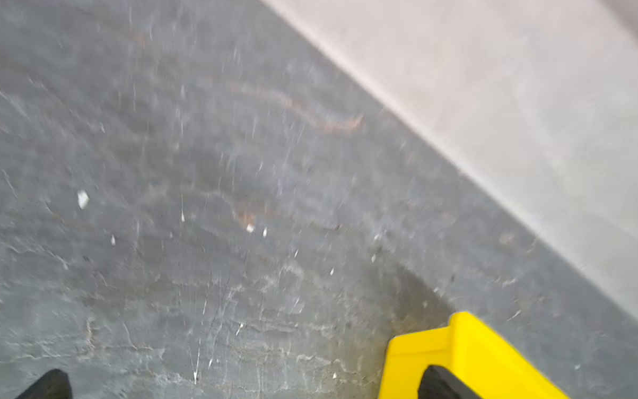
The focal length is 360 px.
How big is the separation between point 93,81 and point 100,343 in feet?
0.619

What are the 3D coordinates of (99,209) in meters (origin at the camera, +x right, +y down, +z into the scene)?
(-0.154, 0.006, 0.225)

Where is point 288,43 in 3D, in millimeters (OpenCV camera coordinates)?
(-41, -178, 434)

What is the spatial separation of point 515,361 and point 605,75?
13.48 inches

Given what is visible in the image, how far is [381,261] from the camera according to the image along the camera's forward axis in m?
0.385

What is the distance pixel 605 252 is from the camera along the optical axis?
67.0 cm

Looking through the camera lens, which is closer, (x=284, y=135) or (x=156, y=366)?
(x=156, y=366)

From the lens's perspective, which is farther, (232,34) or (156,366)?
(232,34)

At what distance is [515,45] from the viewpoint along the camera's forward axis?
471mm

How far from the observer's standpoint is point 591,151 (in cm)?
55.1

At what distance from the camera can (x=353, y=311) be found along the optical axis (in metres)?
0.337

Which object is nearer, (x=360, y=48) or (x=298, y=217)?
(x=298, y=217)

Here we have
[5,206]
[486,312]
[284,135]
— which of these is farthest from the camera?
[486,312]

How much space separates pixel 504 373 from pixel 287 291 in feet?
0.621

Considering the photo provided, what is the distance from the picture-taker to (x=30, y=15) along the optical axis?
0.243 meters

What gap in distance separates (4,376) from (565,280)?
0.700m

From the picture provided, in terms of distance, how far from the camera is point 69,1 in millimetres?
270

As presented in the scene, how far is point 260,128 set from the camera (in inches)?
13.80

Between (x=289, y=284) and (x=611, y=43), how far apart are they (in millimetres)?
433

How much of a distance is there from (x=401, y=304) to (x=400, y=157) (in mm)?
183

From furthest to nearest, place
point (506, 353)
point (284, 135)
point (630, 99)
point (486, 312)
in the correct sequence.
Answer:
point (630, 99) → point (486, 312) → point (284, 135) → point (506, 353)

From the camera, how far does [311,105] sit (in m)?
0.414

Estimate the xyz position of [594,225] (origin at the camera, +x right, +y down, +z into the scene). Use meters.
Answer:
(0.403, 0.035, 0.637)
